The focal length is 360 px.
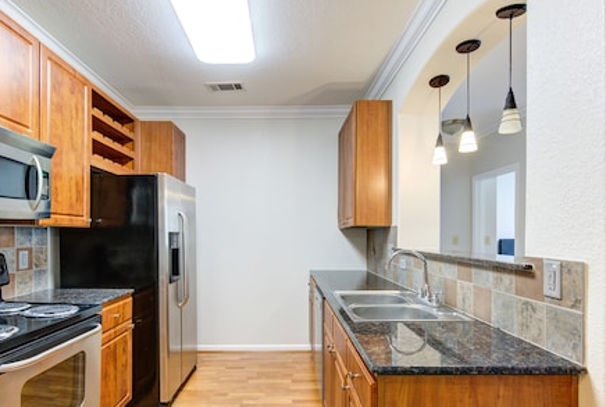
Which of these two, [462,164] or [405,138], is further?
[462,164]

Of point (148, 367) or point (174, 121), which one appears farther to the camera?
point (174, 121)

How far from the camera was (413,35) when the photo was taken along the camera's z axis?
245cm

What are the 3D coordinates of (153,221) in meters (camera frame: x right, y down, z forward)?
(-1.08, 0.14, 2.53)

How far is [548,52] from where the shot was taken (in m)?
1.30

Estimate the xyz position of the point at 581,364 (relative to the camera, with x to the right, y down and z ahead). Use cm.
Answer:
(81, 48, 107)

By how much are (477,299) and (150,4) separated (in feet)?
7.69

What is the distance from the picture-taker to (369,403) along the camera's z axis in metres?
1.11

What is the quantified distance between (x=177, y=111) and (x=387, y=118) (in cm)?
217

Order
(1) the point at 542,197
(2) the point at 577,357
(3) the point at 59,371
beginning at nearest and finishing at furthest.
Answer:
(2) the point at 577,357
(1) the point at 542,197
(3) the point at 59,371

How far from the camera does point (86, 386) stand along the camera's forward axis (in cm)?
175

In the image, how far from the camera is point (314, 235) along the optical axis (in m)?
3.85

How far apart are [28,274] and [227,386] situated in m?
1.68

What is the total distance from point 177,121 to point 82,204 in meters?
1.75

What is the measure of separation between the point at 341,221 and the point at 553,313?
2.49 m

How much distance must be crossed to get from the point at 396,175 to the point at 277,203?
1.45 meters

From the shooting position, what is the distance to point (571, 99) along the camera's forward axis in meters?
1.19

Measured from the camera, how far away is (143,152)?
132 inches

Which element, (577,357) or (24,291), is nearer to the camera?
(577,357)

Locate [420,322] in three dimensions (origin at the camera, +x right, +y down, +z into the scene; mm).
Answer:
(524, 544, 1621)

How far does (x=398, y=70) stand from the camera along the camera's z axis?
2843mm

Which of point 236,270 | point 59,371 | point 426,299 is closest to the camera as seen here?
point 59,371

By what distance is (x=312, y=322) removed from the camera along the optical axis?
10.5ft
